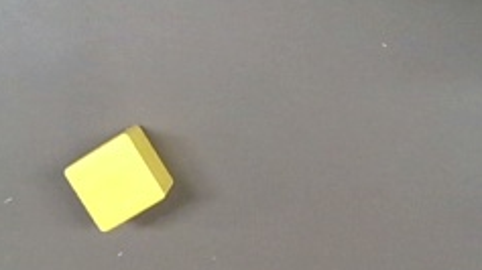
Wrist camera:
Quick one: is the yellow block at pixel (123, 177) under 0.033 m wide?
no
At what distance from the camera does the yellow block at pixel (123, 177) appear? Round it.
0.50 m
